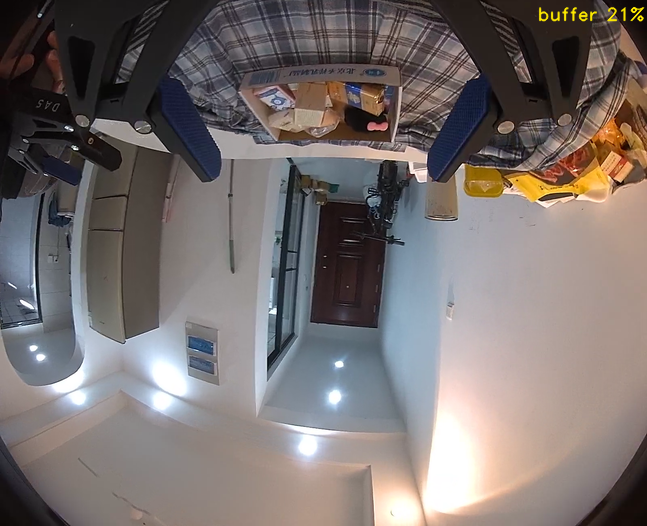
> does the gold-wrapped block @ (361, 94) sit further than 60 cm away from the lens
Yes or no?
No.
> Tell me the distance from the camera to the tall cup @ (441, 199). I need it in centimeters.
50.2 cm.
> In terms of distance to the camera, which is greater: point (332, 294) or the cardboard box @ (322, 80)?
Point (332, 294).
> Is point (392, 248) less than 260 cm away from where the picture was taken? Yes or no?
No.
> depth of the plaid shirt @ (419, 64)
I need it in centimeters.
25.0 cm.
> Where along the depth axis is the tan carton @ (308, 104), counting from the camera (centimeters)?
30.0 cm.
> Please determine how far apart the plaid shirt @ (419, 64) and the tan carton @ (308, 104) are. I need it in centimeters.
17.0 cm.
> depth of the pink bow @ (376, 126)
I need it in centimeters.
36.3 cm.
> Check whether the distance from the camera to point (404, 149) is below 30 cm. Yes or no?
No.
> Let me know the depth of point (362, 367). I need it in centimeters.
312.7 cm.
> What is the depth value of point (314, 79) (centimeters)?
27.9 cm.
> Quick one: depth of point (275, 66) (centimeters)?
29.1 cm.
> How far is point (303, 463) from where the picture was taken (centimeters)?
129.5 cm.
